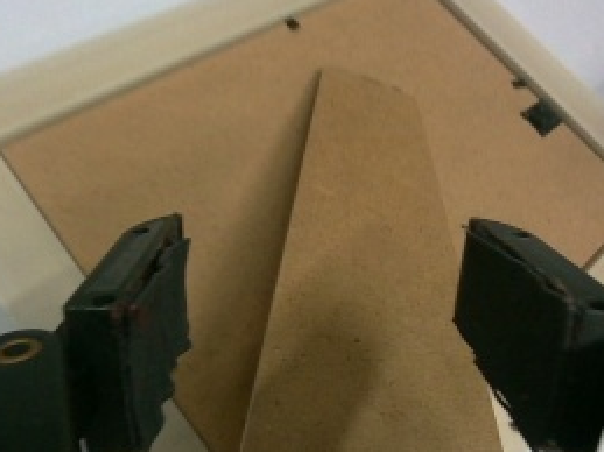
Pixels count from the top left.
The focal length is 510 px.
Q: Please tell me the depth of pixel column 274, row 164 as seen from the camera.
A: 7.2 inches
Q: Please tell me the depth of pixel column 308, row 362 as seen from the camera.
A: 4.0 inches
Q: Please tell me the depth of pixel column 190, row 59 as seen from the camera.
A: 7.5 inches
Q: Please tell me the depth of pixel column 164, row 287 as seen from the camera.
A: 3.3 inches
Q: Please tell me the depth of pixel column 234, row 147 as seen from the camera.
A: 7.2 inches
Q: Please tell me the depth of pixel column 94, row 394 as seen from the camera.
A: 2.8 inches
